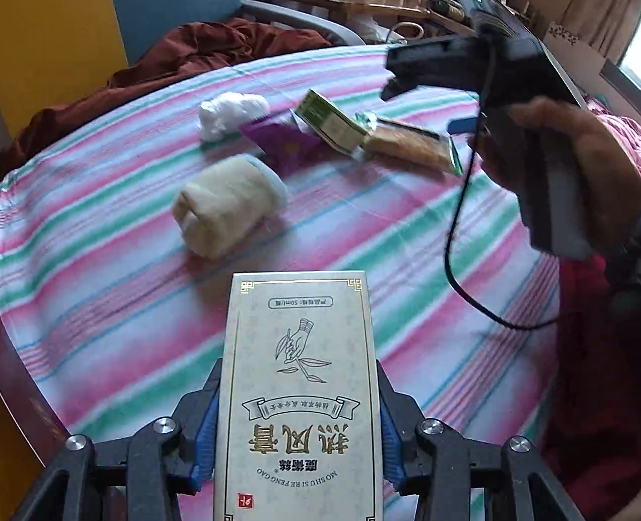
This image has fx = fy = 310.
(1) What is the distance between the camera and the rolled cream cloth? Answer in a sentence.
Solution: I'd estimate 18.3 cm.
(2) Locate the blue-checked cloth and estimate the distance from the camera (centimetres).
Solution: I'd need a view that shows the blue-checked cloth, and this one doesn't.
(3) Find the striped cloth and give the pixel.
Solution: 97,285
